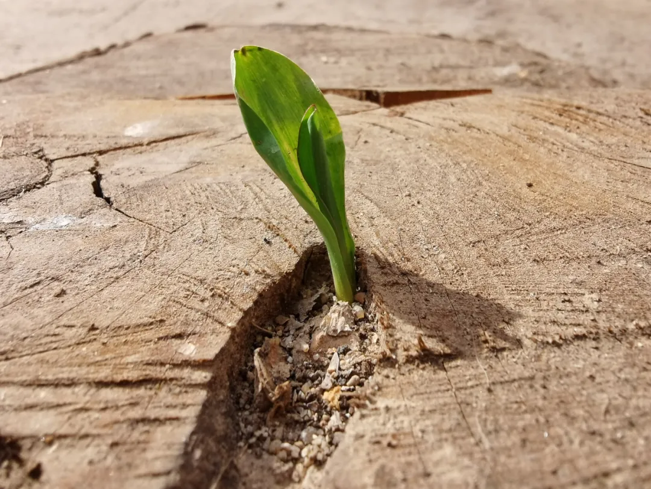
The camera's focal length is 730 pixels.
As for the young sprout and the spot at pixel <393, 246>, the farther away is the spot at pixel <393, 246>.
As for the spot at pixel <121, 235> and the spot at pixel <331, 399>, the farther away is the spot at pixel <121, 235>.
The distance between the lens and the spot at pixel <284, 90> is 19.1 centimetres.
